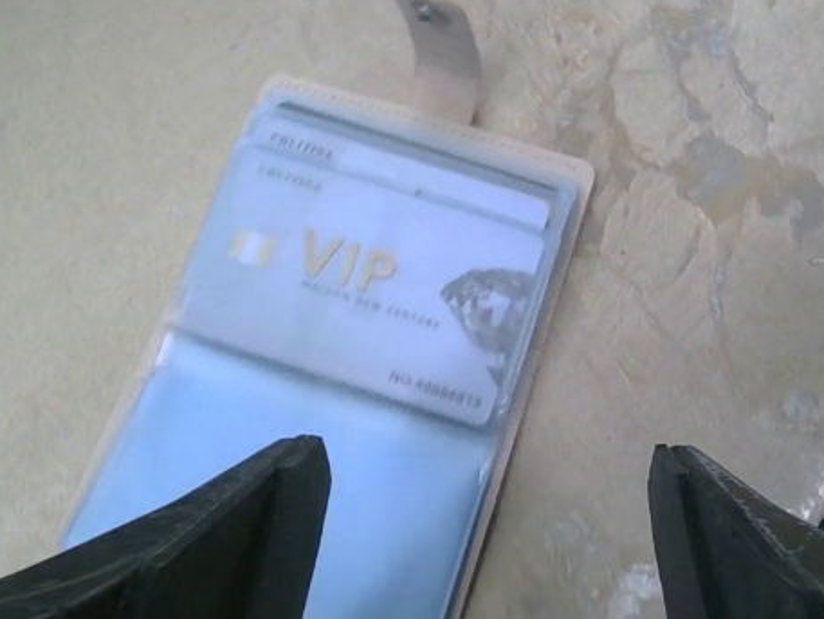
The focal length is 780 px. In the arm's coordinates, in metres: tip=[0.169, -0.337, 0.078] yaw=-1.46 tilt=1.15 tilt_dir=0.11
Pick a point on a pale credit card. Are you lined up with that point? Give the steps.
Pale credit card: at (365, 280)
Going straight down, the gripper lands at: (492, 491)
Gap right in the image ≈ -0.034 m
Gap up in the image ≈ 0.053 m
Image right, in the arm's axes = (cos(yaw), sin(yaw)) = (cos(-1.46), sin(-1.46)) = (0.111, -0.994)
Image up, in the arm's axes = (-sin(yaw), cos(yaw)) = (0.994, 0.111)
Move = gap right * image right + gap up * image up = -0.034 * (0.111, -0.994) + 0.053 * (0.994, 0.111) = (0.049, 0.040) m
New position = tip + move = (0.169, -0.337) + (0.049, 0.040) = (0.218, -0.297) m
Distance to move = sqrt(0.049^2 + 0.040^2) = 0.063 m
Lined up (within 0.02 m)? 0.063 >= 0.02, so no
